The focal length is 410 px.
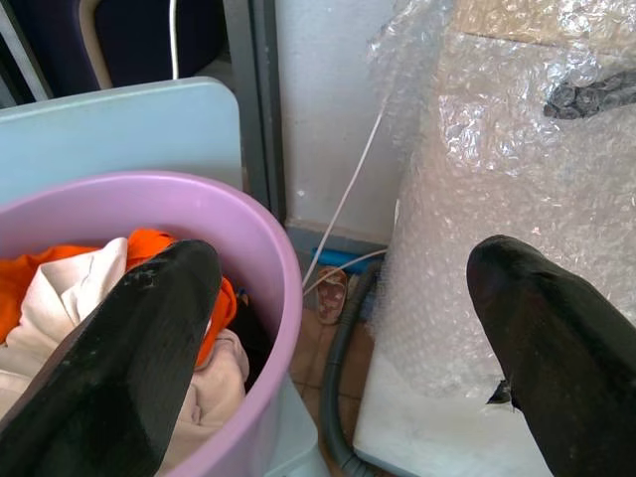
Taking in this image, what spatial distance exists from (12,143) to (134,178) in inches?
4.57

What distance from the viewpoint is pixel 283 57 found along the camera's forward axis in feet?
2.63

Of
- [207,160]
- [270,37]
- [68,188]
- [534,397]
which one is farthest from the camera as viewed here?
[270,37]

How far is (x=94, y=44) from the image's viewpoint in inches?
47.64

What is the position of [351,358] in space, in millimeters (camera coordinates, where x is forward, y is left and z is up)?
(914, -67, -272)

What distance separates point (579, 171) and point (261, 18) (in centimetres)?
67.4

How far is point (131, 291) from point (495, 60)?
209mm

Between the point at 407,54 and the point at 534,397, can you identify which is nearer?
the point at 534,397

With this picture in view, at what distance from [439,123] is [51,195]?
0.37 meters

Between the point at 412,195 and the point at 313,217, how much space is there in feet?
2.47

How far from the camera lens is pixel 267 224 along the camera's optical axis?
36.4 centimetres

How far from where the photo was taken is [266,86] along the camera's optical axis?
2.656 feet

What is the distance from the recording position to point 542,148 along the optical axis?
21.5cm

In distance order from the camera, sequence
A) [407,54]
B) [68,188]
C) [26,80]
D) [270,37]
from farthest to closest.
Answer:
[26,80] → [270,37] → [68,188] → [407,54]

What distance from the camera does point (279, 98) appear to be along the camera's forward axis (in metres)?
0.85

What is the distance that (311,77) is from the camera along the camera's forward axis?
32.22 inches

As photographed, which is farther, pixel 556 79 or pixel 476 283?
pixel 556 79

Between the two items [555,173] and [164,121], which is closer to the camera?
[555,173]

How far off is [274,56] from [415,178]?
0.62 metres

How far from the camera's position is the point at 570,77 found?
0.638ft

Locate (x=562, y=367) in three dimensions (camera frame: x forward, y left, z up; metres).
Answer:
(0.067, -0.040, -0.021)

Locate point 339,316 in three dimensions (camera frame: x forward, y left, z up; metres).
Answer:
(0.973, -0.043, -0.189)

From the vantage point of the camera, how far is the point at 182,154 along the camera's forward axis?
0.48 metres
